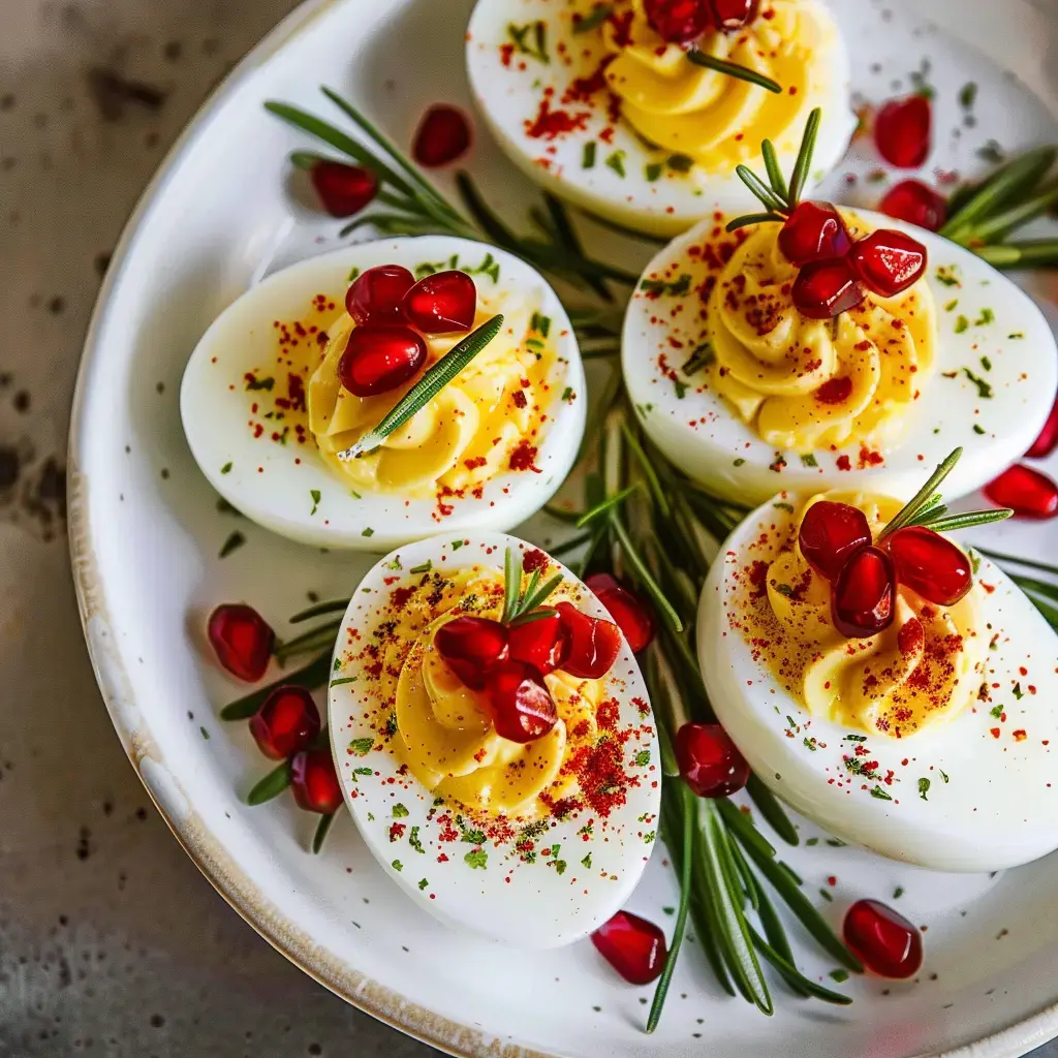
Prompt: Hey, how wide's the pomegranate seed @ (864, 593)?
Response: 0.7 cm

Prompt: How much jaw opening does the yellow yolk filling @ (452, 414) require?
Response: 2.8 cm

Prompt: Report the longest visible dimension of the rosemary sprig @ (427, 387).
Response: 2.7 cm

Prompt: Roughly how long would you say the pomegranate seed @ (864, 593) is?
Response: 1.1 cm

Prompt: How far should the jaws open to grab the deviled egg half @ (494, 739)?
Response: 4.0 cm

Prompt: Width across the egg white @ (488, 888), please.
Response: 4.0 cm

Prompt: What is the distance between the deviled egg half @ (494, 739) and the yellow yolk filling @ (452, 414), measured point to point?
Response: 4.2 cm

